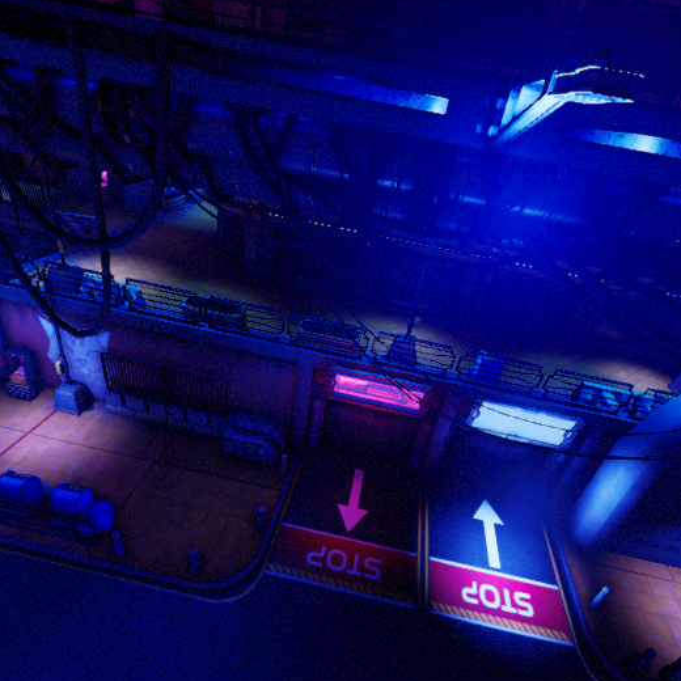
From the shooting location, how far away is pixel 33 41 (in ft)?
18.0

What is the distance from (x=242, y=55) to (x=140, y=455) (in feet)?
49.1

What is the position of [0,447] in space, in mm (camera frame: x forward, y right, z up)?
(15211, -12094, -3847)

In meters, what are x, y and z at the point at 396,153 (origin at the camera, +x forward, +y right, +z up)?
(6.29, 0.83, 2.72)

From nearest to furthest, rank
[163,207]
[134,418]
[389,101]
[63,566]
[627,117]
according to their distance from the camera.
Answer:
[389,101] < [627,117] < [63,566] < [134,418] < [163,207]

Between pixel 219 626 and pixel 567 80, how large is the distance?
13497mm

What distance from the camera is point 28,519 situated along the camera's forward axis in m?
13.0

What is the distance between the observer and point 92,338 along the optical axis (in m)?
16.6

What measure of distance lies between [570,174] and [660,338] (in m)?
3.62

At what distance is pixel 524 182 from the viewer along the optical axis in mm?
6120

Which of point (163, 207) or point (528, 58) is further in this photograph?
point (163, 207)

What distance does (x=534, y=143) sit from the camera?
4.96 metres

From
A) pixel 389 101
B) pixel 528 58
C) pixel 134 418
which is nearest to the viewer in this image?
pixel 389 101

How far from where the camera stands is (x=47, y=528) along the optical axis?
12766 mm

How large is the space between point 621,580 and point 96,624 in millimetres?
16264

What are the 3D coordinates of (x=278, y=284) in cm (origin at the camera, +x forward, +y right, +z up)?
(2042, -295, 262)

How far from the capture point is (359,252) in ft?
61.8

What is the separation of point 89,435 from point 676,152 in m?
18.5

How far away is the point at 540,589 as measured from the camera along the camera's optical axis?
13.1 metres

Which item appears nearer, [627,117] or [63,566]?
[627,117]

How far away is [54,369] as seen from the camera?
17723 mm

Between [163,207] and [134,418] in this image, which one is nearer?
[134,418]

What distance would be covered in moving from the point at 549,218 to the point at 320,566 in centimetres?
1180
